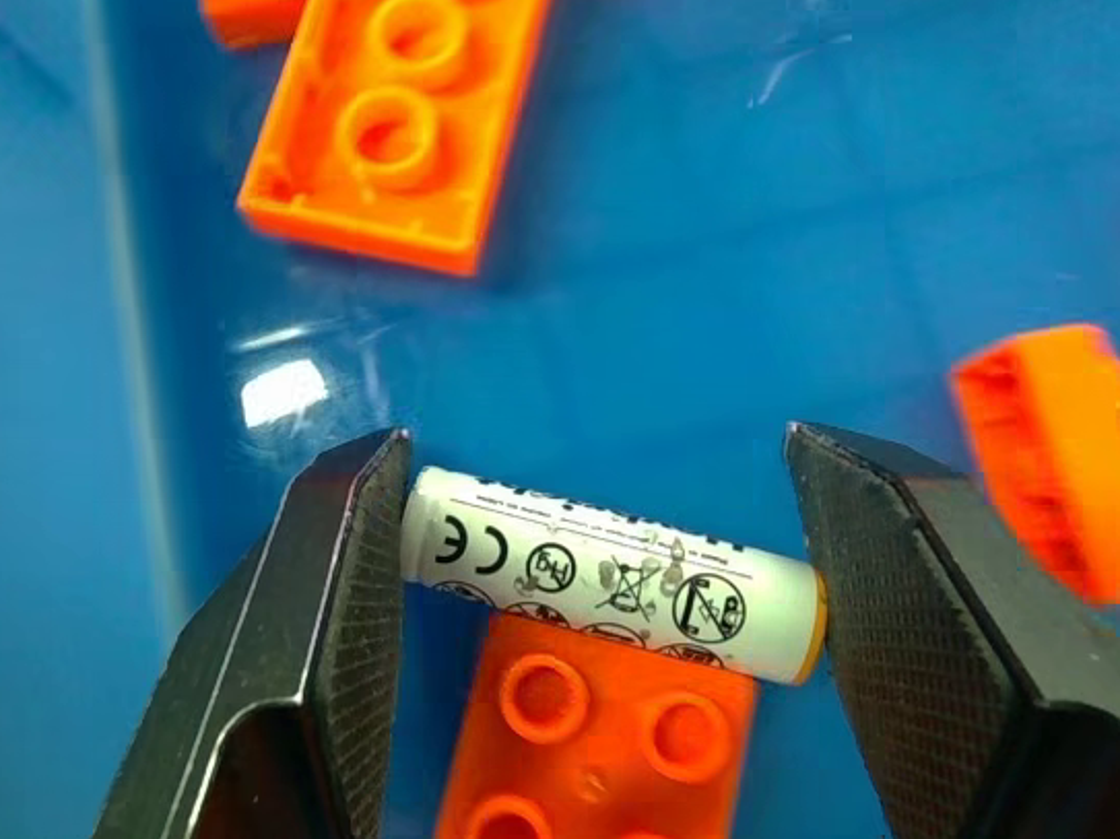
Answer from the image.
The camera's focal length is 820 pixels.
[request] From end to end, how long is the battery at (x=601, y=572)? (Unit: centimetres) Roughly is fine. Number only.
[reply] 5
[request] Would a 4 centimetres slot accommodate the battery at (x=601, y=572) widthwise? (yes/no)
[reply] Yes
